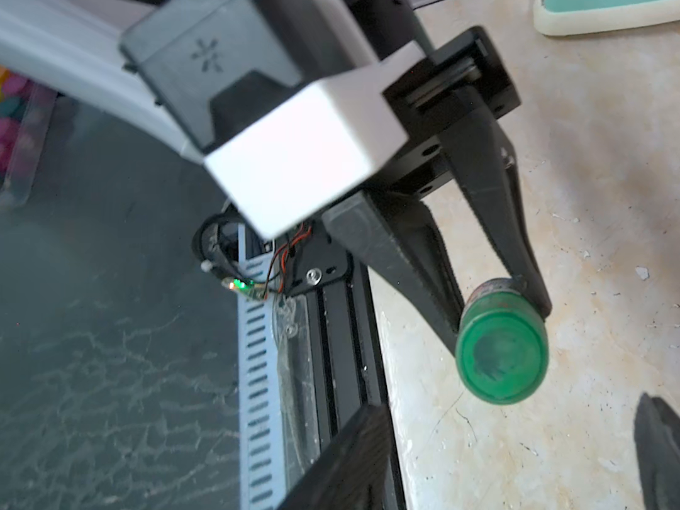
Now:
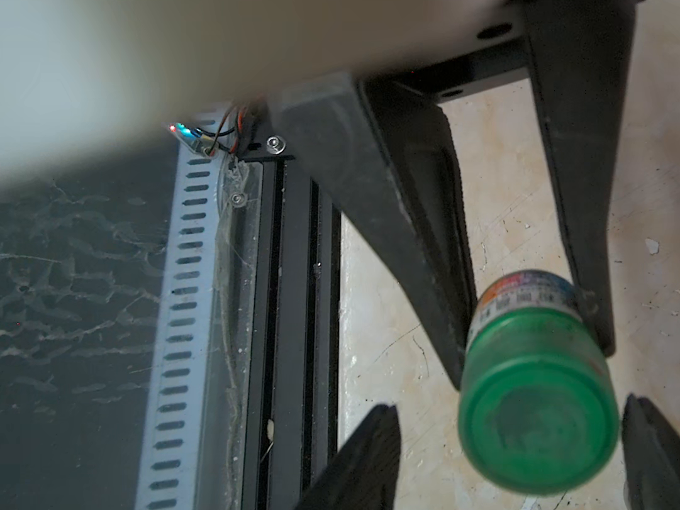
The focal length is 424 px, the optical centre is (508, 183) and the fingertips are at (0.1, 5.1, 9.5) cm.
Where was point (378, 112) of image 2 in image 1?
[381, 208]
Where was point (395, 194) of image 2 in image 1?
[397, 249]
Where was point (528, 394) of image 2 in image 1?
[488, 337]
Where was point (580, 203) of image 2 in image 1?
[497, 225]
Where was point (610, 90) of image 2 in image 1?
[491, 163]
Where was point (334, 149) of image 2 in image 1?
[360, 234]
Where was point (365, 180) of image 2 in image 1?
[379, 245]
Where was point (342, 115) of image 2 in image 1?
[361, 214]
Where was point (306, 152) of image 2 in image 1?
[346, 239]
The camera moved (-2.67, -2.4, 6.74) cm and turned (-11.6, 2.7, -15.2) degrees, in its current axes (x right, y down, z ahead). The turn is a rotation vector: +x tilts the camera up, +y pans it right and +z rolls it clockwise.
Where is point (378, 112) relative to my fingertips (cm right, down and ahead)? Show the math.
Same point in image 1: (381, 208)
Lens distortion: small, but non-square pixels can throw off triangulation
Depth ≈ 8.7 cm
Right of the camera = (x - centre x) · depth / focal length = (378 - 508) · 8.7 / 424 = -2.7 cm
Down from the camera = (y - centre y) · depth / focal length = (112 - 183) · 8.7 / 424 = -1.5 cm
From the fingertips = (right, down, depth) - fingertips = (-2.7, -1.5, 8.7) - (0.1, 5.1, 9.5) = (-2.8, -6.6, -0.8) cm
Between the fingers? no
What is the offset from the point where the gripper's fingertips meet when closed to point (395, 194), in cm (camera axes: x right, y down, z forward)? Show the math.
Same point in image 1: (397, 249)
Lens distortion: small, but non-square pixels can throw off triangulation
Depth ≈ 8.8 cm
Right of the camera = (x - centre x) · depth / focal length = (395 - 508) · 8.8 / 424 = -2.3 cm
Down from the camera = (y - centre y) · depth / focal length = (194 - 183) · 8.8 / 424 = 0.2 cm
From the fingertips = (right, down, depth) - fingertips = (-2.3, 0.2, 8.8) - (0.1, 5.1, 9.5) = (-2.4, -4.9, -0.7) cm
Between the fingers? no
